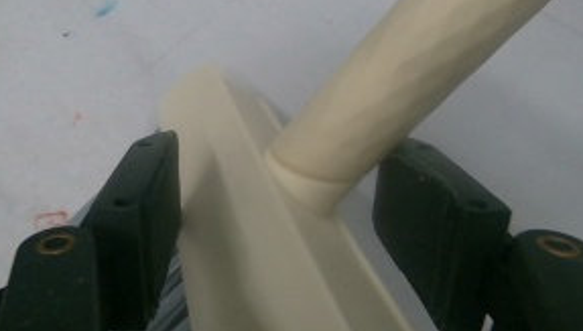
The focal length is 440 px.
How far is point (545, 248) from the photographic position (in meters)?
0.072

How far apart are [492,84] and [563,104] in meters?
0.024

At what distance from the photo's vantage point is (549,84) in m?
0.170

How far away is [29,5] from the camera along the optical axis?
8.35 inches

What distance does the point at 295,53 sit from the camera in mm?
185

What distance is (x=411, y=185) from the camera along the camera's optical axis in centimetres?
9.0

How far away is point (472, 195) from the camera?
79mm

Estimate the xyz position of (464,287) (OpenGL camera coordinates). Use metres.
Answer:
(0.029, -0.021, -0.079)

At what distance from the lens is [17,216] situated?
169 millimetres

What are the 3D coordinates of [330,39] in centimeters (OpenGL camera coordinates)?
(1.6, 5.3, -18.7)

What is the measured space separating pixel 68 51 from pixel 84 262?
0.560 feet

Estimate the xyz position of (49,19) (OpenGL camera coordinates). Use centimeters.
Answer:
(-12.1, 7.3, -20.7)

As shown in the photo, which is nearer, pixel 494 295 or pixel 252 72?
pixel 494 295

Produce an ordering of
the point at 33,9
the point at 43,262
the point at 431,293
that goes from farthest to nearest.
the point at 33,9 > the point at 431,293 > the point at 43,262

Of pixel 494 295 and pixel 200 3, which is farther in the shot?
pixel 200 3

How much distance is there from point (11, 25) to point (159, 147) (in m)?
0.177

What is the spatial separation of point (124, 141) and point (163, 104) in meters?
0.023

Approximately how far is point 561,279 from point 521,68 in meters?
0.129

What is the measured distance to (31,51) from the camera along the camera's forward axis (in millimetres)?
200

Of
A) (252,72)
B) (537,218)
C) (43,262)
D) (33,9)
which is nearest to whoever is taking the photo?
(43,262)

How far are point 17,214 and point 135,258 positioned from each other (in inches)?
5.16

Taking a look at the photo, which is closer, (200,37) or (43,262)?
(43,262)

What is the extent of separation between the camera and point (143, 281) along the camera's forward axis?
72 mm
